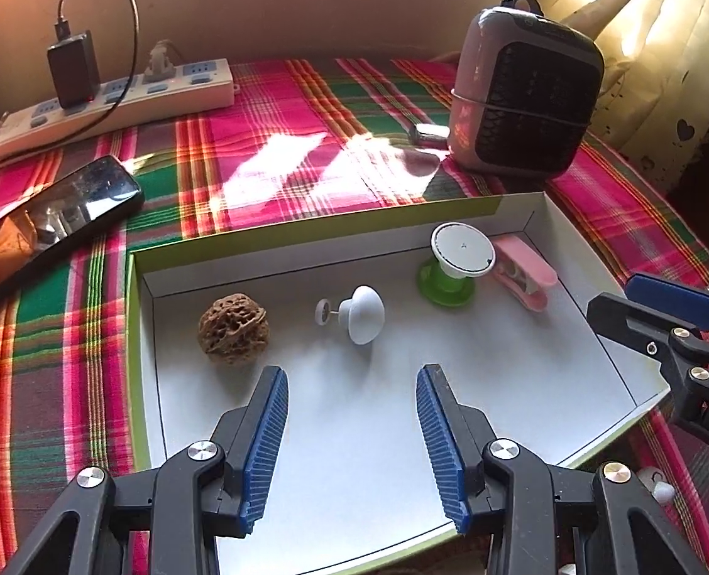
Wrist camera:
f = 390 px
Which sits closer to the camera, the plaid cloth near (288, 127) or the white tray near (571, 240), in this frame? the white tray
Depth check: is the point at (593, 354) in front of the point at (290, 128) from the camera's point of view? yes
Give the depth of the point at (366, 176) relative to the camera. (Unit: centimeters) about 26.5 centimeters
